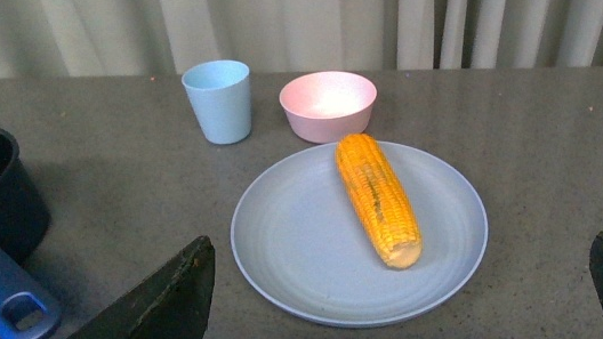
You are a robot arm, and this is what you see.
Distance from the end of the fingers to the light blue cup at (x=219, y=110), please. Report lengths in cm. 44.9 cm
